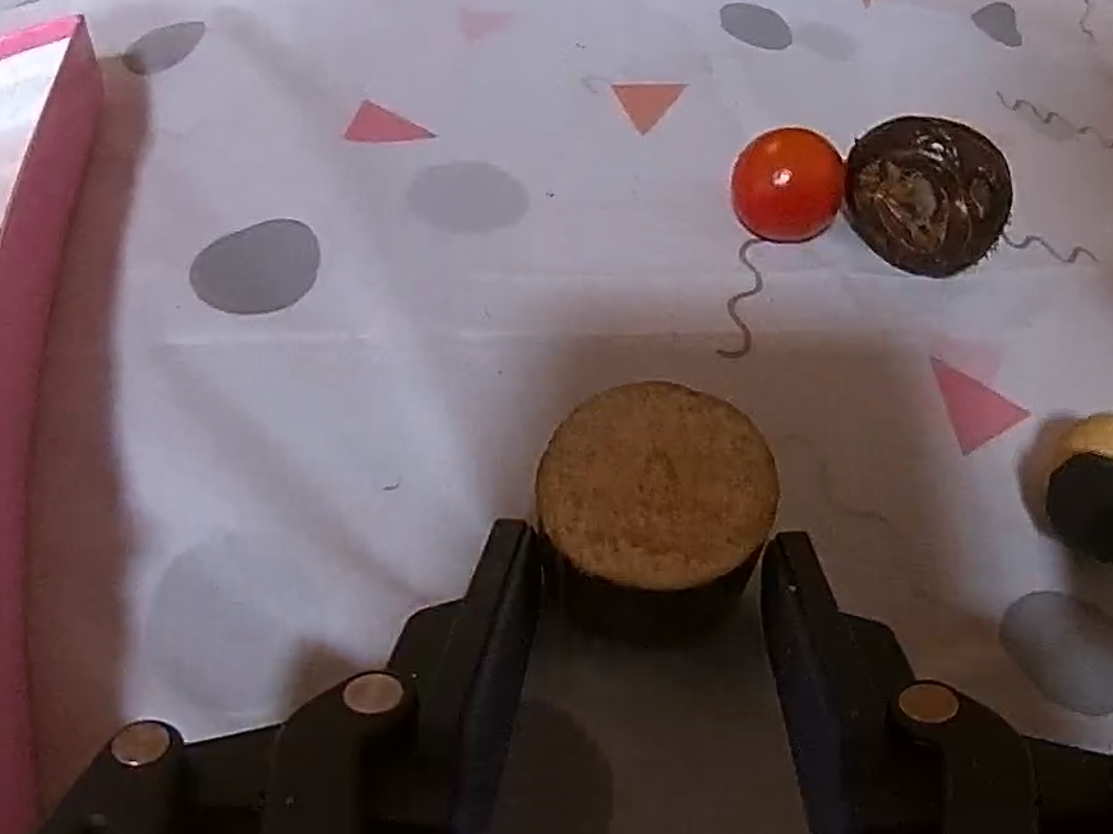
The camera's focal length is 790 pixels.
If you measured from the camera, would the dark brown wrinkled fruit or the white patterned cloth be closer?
white patterned cloth
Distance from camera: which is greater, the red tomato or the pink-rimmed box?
red tomato
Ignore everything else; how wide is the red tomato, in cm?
2.9
